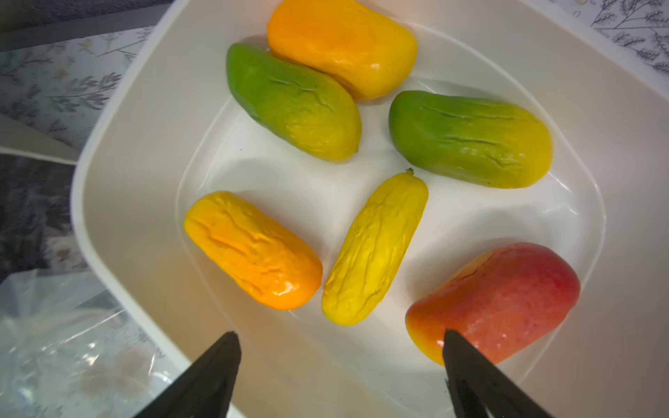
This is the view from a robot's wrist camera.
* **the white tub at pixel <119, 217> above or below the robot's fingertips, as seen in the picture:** Above
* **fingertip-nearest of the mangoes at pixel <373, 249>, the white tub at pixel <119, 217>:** The mangoes
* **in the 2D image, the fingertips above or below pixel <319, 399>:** Above
